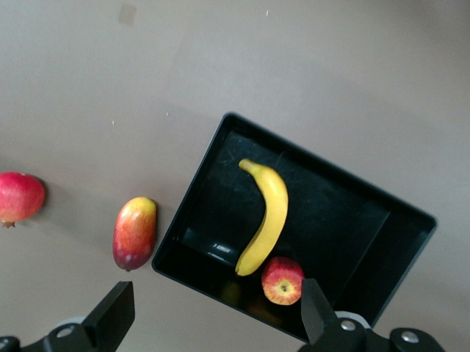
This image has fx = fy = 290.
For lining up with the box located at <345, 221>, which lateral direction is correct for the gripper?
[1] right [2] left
1
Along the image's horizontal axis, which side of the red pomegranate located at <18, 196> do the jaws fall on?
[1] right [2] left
1
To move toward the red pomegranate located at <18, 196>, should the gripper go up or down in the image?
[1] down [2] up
2
